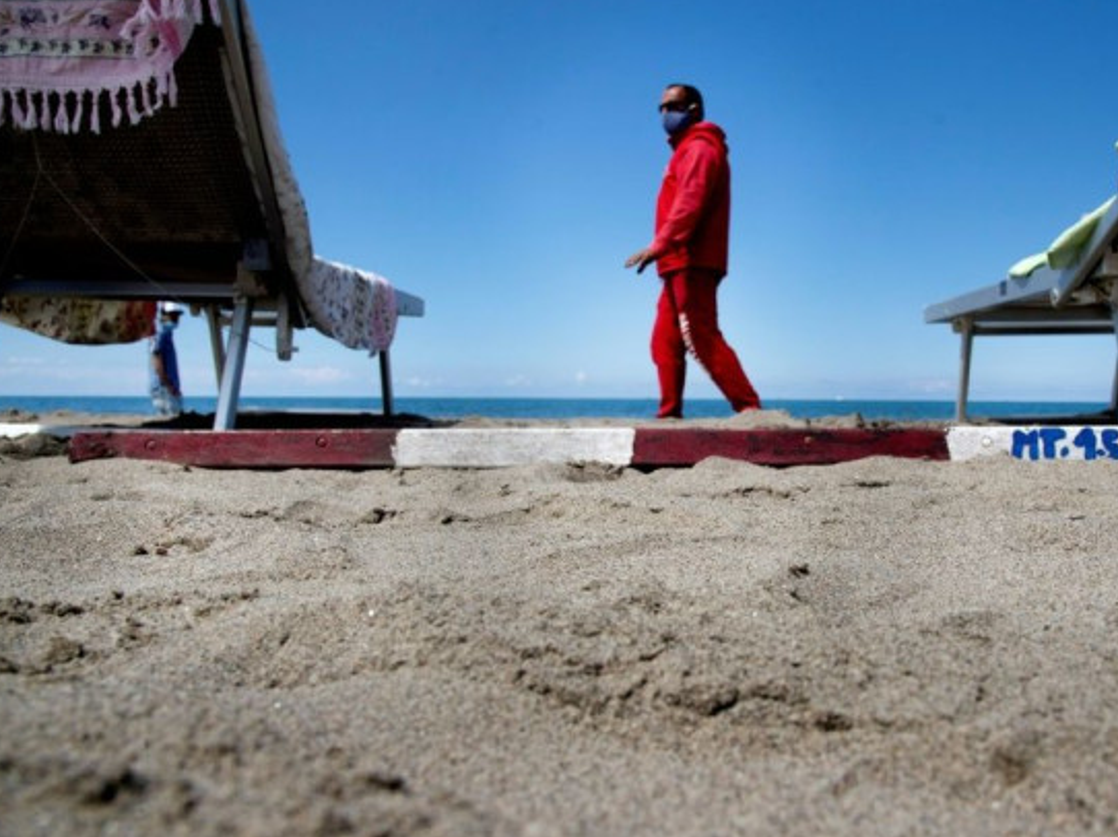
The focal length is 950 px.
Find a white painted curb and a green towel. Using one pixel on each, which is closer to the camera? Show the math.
White painted curb: pixel (512, 446), depth ≈ 129.8 cm
Green towel: pixel (1092, 219), depth ≈ 159.1 cm
Compare the depths: 129.8 < 159.1
Answer: white painted curb
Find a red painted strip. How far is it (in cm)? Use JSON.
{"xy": [242, 450], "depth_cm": 127.9}
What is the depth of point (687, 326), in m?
1.860
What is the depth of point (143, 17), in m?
1.297
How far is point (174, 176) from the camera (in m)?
1.474
